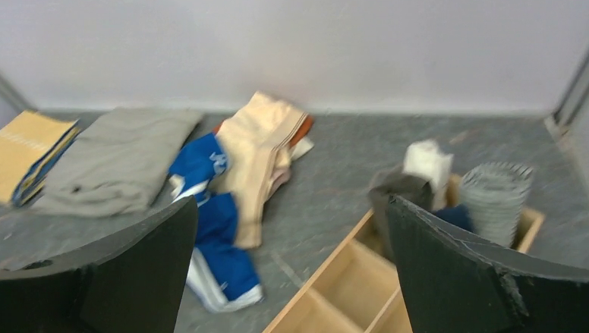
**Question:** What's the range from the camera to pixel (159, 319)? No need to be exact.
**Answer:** 0.11 m

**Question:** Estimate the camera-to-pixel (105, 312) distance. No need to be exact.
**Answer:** 0.08 m

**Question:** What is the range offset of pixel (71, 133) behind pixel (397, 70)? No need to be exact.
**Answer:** 0.13 m

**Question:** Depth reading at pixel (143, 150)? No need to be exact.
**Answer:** 0.58 m

